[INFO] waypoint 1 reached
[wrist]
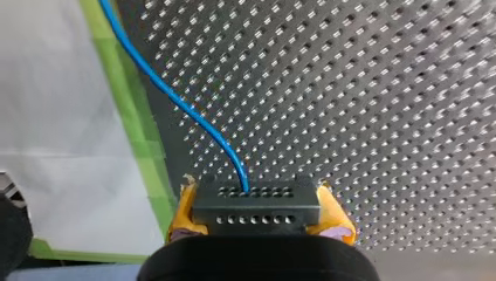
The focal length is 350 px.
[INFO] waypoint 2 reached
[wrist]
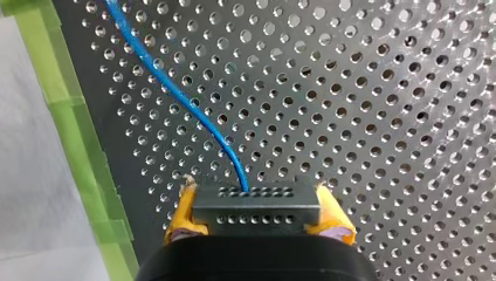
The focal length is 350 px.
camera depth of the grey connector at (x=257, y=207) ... 10.8 centimetres
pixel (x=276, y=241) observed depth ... 8.3 centimetres
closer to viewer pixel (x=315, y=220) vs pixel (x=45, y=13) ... Pixel (x=315, y=220)
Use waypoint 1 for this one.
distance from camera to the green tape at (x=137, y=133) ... 43.1 centimetres
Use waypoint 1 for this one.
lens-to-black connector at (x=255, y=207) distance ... 11.1 centimetres
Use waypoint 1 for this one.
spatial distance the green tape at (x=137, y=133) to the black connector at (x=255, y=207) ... 35.1 centimetres
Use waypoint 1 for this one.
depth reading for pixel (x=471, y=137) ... 34.7 centimetres
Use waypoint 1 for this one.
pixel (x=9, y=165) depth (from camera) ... 55.5 centimetres
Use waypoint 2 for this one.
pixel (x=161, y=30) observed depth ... 29.6 centimetres
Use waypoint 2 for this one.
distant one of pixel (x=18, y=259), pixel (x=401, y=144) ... Pixel (x=18, y=259)
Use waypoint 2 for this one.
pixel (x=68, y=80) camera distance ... 32.3 centimetres
